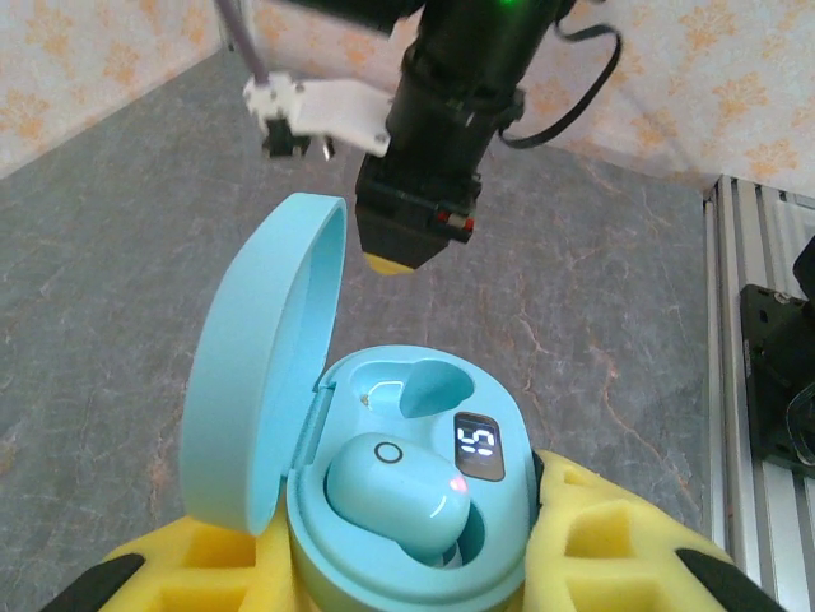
<question>Does sliding the lid across to the display bring it closer to the camera or take it farther from the camera?</question>
<answer>farther</answer>
<question>When the teal charging case @ (303, 420) is moved to the display, does it go right or left in the photo?</question>
<answer>right</answer>
<question>If you use the lid as a reference, is the earbud on the left or the right in the photo?</question>
<answer>right</answer>
<question>For moving the lid to the display, state the direction in the image: up or down.</question>
<answer>down</answer>
<question>From what you can see, is the earbud too wide to fit between fingers opened to 1 inch? Answer yes or no.</question>
<answer>No</answer>
<question>The earbud stays where it is. Does the lid need to move up or down in the image to get there?</question>
<answer>down</answer>
